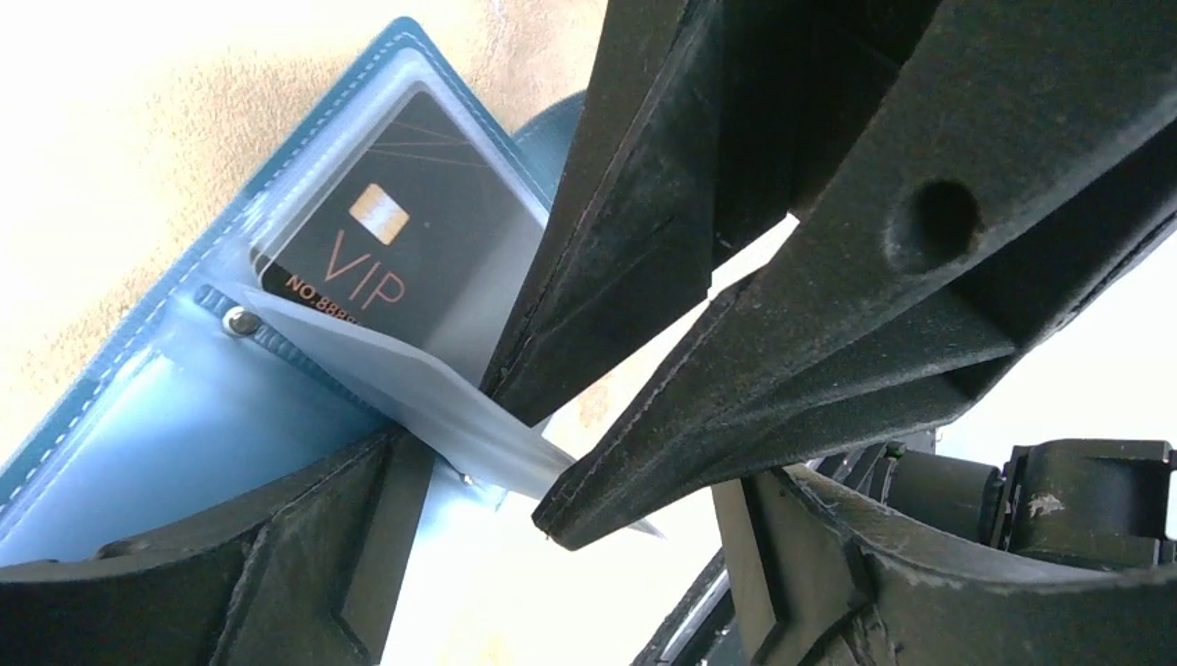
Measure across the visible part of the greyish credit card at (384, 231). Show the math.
True size ~ 4.0 cm
Opposite edges: (336, 179), (451, 305)
Size in the image = sqrt((451 - 336)**2 + (305 - 179)**2) = 171 px
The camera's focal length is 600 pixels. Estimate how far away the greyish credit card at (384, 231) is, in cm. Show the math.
Distance from the camera = focal length * true size / size in the image = 600 * 4.0 / 171 = 14.0 cm
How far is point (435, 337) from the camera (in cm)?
15.0
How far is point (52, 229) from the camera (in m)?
0.104
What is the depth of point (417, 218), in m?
0.144
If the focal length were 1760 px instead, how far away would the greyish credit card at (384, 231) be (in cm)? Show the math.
Distance from the camera = focal length * true size / size in the image = 1760 * 4.0 / 171 = 41.2 cm
